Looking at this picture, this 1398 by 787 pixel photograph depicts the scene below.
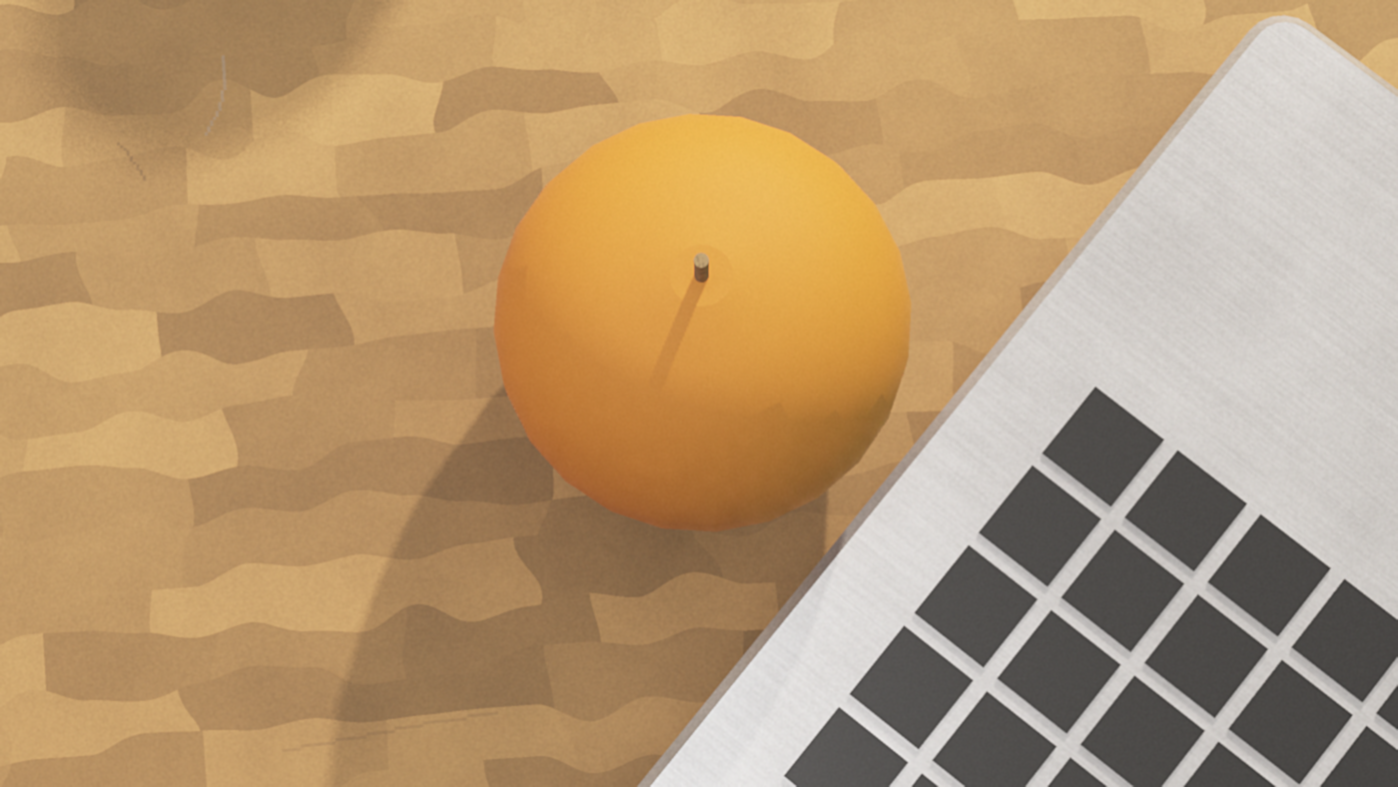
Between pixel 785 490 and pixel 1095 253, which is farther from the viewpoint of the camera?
pixel 1095 253

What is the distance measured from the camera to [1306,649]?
56.4 cm

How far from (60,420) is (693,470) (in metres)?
0.133

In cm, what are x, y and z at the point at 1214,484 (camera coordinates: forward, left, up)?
(57.1, -9.4, -1.7)

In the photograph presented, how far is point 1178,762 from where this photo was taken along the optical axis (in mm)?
560

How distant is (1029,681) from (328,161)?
0.166 meters

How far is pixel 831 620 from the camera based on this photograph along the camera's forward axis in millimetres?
567

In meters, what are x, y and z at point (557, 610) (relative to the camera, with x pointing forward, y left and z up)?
(0.579, 0.026, -0.040)

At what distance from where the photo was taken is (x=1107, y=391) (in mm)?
575

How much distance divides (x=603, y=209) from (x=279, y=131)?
0.097 metres

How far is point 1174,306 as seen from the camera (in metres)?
0.579

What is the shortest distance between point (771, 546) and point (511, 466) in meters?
0.051

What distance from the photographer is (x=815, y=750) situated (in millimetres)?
561

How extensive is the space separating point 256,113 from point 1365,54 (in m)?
0.214

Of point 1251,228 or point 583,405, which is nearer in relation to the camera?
point 583,405

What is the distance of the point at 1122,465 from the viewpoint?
571 mm

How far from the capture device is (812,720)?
563 millimetres

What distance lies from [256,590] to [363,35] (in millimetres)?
110

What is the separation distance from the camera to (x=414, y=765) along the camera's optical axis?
1.882ft

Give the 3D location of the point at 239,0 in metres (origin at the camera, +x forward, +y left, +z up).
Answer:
(0.605, 0.089, 0.076)

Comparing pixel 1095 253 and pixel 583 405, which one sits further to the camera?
pixel 1095 253
